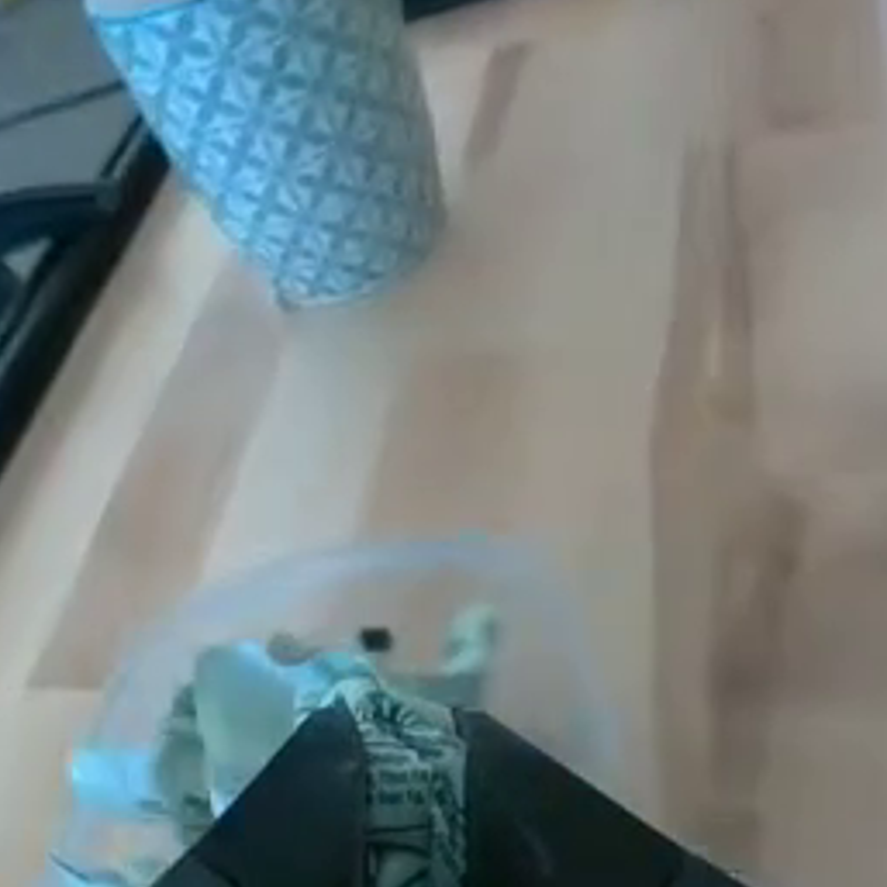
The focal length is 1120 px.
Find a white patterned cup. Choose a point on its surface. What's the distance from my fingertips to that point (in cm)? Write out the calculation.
Where the fingertips would meet: pixel (406, 762), depth ≈ 11.0 cm
White patterned cup: pixel (250, 32), depth ≈ 28.7 cm
Forward = object depth - fingertip depth = 28.7 - 11.0 = 17.7 cm
Right of the fingertips ≈ -2.4 cm
Down from the fingertips ≈ -15.7 cm
Total distance = √(forward² + right² + down²) = √(17.7² + (-2.4)² + (-15.7)²) = 23.8 cm
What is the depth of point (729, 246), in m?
0.300
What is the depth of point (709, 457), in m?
0.256
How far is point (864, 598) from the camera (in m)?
0.217
